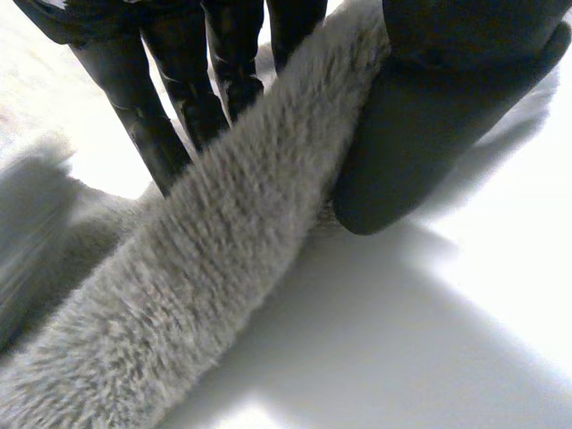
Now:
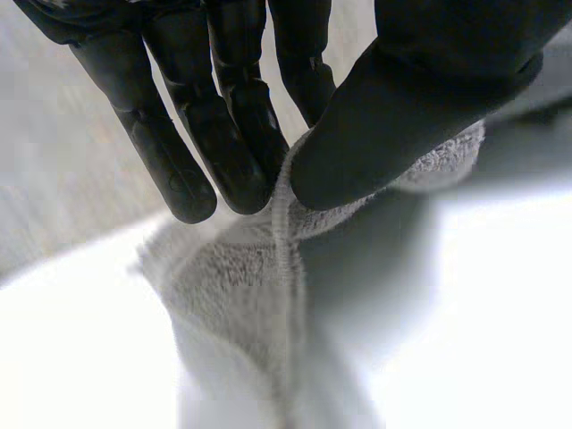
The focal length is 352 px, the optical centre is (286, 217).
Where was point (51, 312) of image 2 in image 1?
out of view
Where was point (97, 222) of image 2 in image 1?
out of view
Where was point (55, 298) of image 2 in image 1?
out of view
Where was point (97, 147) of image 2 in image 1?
out of view
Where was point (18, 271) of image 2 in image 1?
out of view
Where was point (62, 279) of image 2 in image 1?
out of view
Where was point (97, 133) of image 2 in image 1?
out of view
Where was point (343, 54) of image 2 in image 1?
out of view
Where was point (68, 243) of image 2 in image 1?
out of view
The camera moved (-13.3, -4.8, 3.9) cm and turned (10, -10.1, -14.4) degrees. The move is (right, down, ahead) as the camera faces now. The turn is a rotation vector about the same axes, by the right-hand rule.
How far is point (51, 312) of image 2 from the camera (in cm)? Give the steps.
Same point in image 1: out of view, so can't triangulate
Depth by eye ≈ 45.5 cm
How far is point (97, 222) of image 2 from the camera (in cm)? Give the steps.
Same point in image 1: out of view, so can't triangulate
Depth by eye ≈ 57.1 cm
